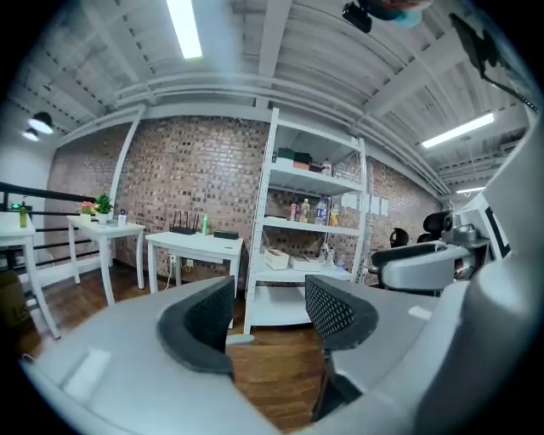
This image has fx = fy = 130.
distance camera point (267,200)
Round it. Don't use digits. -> five feet
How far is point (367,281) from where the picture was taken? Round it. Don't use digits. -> six feet
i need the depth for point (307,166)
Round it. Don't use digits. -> three feet
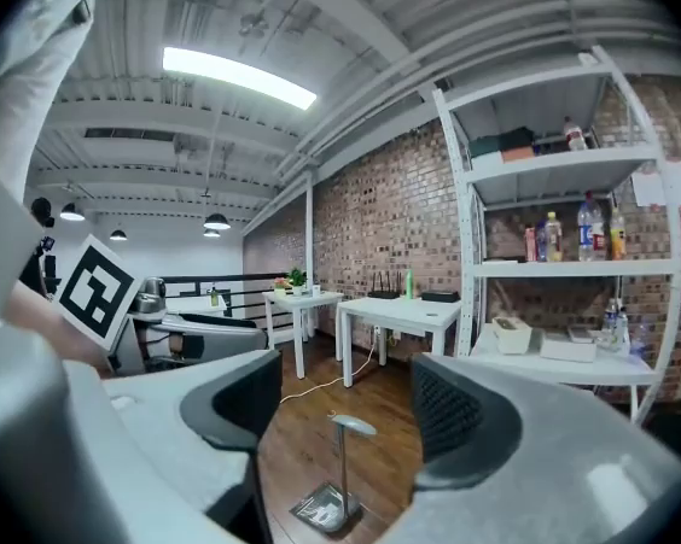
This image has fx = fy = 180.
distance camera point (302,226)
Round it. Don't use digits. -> ten feet
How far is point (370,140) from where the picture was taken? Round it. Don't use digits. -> six feet
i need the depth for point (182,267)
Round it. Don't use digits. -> fifteen feet
